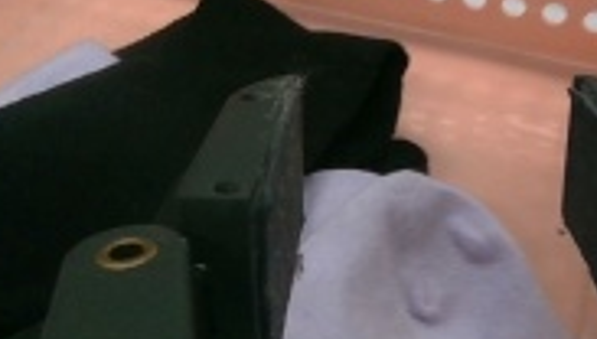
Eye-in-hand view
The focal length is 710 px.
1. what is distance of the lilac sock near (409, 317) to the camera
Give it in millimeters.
176 millimeters
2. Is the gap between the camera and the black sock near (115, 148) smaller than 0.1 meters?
nope
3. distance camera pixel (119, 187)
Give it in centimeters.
19.7 centimeters
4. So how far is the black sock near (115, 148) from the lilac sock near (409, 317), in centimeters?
9.2 centimeters
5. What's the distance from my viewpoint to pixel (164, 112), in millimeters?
214 millimeters
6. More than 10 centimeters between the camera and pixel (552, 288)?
yep
